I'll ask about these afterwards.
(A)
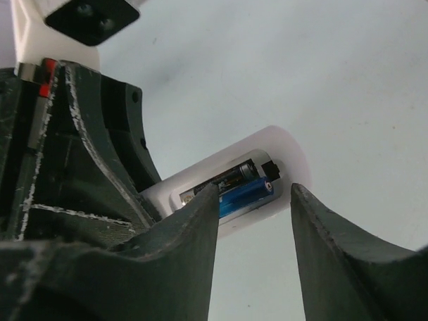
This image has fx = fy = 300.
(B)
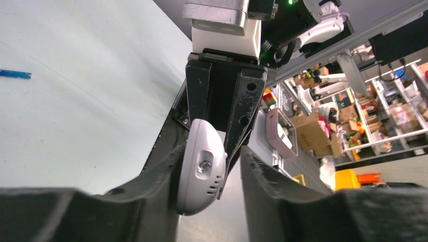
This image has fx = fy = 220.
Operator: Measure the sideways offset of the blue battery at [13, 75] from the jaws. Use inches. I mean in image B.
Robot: left 12.8
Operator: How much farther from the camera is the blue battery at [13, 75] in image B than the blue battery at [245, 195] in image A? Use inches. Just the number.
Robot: 7.5
